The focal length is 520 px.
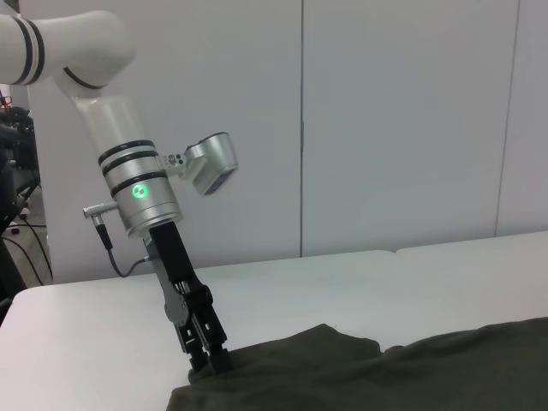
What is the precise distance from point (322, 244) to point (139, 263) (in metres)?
0.310

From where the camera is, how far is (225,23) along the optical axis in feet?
2.511

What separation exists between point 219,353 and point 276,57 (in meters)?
0.471

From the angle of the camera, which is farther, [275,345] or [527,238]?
[527,238]

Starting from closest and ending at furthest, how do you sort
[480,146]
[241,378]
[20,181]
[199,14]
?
[241,378] < [199,14] < [480,146] < [20,181]

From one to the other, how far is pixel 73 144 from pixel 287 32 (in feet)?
1.184

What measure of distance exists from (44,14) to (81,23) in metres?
0.277

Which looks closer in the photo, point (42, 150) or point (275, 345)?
point (275, 345)

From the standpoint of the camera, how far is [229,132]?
81.3 cm

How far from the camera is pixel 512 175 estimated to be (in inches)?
38.48

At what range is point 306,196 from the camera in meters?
0.875

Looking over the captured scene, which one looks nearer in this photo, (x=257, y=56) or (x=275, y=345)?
(x=275, y=345)

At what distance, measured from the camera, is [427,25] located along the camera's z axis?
0.856m

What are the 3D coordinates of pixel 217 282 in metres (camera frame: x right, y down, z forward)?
(-0.091, 0.110, 0.772)

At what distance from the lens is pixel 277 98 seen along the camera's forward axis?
0.816 m

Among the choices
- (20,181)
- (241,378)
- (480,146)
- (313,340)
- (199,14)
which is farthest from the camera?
(20,181)

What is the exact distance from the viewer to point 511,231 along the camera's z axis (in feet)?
3.302

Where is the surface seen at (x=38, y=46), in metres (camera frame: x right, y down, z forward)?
(-0.204, -0.137, 0.445)

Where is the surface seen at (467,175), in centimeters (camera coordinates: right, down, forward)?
(34.3, -5.8, 95.1)

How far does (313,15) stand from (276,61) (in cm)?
8.9

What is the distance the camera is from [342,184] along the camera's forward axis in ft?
2.912

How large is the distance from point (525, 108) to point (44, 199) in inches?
32.71

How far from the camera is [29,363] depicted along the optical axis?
1.869 ft
